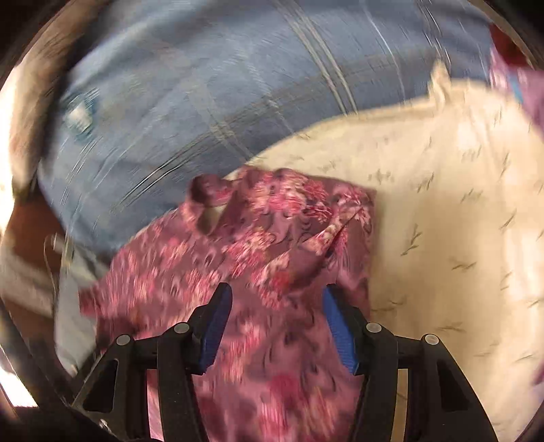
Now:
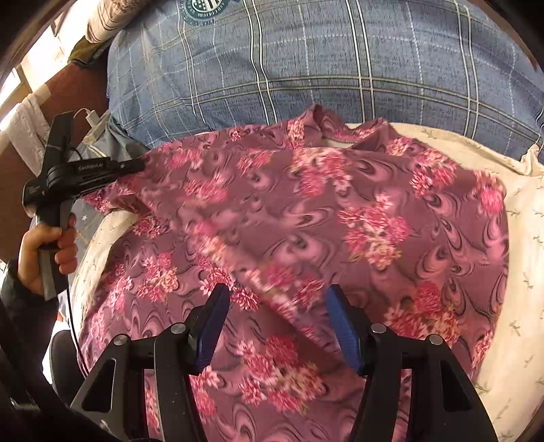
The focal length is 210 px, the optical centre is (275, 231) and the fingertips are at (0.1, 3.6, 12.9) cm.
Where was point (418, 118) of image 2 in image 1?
[286, 129]
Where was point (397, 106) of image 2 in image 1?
[260, 132]
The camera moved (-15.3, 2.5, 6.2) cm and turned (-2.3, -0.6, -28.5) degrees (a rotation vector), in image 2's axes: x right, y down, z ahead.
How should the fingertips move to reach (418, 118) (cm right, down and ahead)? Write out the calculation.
Match in image 1: (286, 129)
Lens distortion: too large to triangulate
Depth ≈ 19.4 cm
Right of the camera ≈ 18.5 cm
Down from the camera ≈ -14.8 cm
From the fingertips = (right, down, depth) − fingertips = (18.5, -14.8, 19.4) − (0.1, 3.6, 12.9) = (18.4, -18.4, 6.5) cm
Would the fingertips close on that exact spot? no
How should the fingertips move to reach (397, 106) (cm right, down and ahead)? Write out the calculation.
Match in image 1: (260, 132)
Lens distortion: too large to triangulate
Depth ≈ 20.0 cm
Right of the camera ≈ 15.7 cm
Down from the camera ≈ -16.3 cm
From the fingertips = (right, down, depth) − fingertips = (15.7, -16.3, 20.0) − (0.1, 3.6, 12.9) = (15.6, -19.9, 7.1) cm
Would the fingertips close on that exact spot? no
